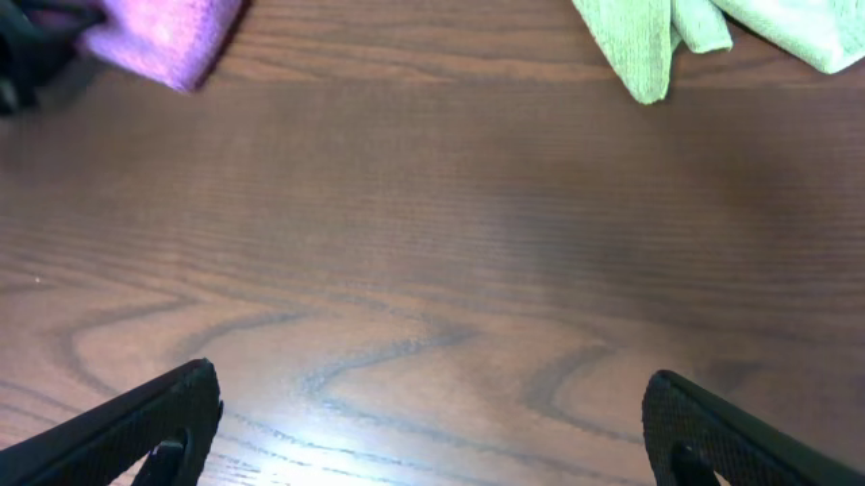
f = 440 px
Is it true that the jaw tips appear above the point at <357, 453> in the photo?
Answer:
yes
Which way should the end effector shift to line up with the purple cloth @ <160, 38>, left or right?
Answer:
left
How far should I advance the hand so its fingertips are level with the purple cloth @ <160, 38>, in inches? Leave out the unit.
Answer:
11.9
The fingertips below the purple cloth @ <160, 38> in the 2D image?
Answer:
yes
